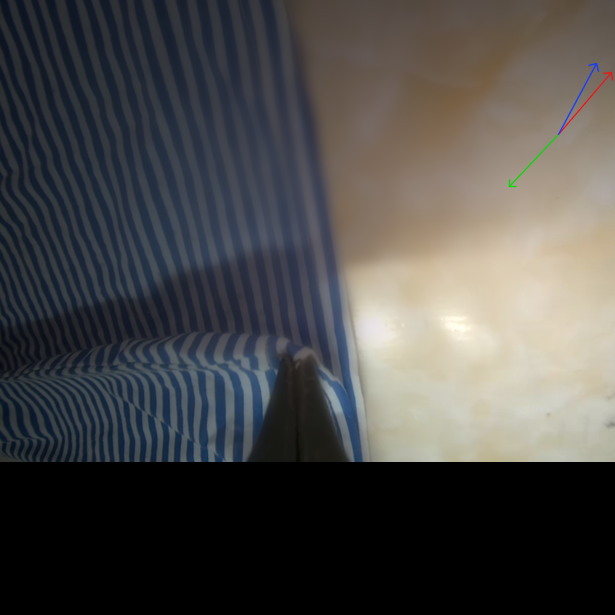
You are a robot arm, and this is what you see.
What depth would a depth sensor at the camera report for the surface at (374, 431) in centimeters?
14.1

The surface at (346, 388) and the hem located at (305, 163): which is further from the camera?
surface at (346, 388)

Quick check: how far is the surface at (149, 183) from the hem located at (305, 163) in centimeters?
7.9

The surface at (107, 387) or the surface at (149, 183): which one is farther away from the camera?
surface at (107, 387)

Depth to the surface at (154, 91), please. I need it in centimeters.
11.4

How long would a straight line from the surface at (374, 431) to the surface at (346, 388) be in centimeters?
2.9

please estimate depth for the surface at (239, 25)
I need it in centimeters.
10.3

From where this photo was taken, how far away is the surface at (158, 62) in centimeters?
11.2

